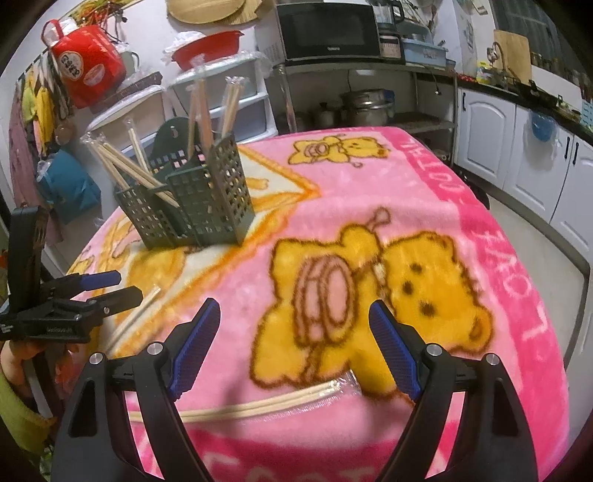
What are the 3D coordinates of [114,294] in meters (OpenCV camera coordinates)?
(-0.146, 0.041, 0.140)

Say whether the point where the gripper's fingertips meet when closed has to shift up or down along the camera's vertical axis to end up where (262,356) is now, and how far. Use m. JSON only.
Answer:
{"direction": "down", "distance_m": 0.052}

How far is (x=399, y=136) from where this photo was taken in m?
0.474

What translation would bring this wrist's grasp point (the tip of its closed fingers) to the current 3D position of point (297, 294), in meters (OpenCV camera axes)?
(0.002, 0.009, 0.074)

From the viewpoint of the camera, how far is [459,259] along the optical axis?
18.8cm

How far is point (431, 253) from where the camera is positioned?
204 mm

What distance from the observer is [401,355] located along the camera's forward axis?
7.6 centimetres

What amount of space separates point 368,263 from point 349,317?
0.206ft

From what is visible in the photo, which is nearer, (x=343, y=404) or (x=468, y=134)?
(x=343, y=404)

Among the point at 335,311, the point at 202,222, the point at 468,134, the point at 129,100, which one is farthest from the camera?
the point at 468,134

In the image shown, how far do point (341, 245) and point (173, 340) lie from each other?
19.2cm

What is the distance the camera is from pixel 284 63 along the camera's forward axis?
0.667m

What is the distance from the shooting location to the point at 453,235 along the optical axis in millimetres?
212

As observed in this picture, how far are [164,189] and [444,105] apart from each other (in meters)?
1.713

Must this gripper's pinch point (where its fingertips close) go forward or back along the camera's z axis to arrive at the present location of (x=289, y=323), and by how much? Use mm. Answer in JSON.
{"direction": "forward", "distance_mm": 53}

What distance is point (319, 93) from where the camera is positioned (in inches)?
42.30

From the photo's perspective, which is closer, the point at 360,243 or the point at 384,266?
the point at 384,266

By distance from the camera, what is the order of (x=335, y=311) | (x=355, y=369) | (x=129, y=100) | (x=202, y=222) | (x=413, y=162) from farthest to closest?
(x=129, y=100)
(x=413, y=162)
(x=202, y=222)
(x=335, y=311)
(x=355, y=369)

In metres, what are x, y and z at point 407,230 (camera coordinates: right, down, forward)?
(0.127, -0.015, 0.234)

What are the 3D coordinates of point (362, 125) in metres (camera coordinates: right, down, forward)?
(0.320, -0.554, 0.928)

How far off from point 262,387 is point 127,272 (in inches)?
10.60

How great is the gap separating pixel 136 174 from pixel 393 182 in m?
0.354

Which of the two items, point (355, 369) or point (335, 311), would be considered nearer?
point (355, 369)

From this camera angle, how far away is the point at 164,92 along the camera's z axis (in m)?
0.592

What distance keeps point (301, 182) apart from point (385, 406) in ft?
1.062

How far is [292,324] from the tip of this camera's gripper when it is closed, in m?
0.060

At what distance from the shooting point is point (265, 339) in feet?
0.573
